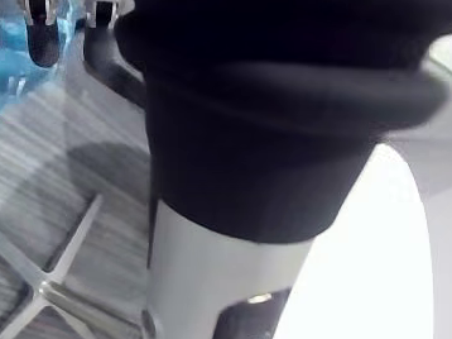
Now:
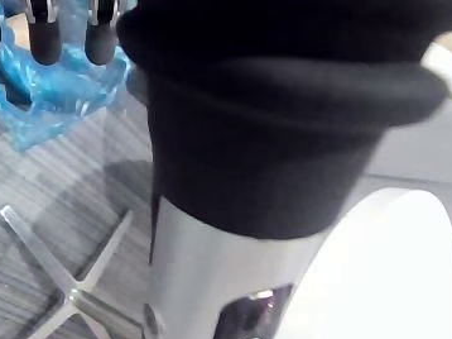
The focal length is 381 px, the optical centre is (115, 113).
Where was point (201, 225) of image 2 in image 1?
on the gripper
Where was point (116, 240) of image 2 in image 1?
[85, 227]
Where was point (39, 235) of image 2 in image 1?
[1, 229]
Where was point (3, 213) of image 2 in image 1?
out of view
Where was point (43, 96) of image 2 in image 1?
out of view
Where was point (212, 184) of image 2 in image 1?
on the gripper
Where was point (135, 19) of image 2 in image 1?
on the gripper
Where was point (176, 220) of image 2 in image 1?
on the gripper
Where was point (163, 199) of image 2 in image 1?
on the gripper
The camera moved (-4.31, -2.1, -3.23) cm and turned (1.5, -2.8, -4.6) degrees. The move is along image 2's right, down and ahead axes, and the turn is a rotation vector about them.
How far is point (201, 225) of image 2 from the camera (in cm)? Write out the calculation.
In image 1: it moves with the camera, so can't triangulate
Estimated depth ≈ 7.5 cm
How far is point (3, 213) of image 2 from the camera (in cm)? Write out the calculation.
In image 1: out of view, so can't triangulate
Estimated depth ≈ 69.4 cm
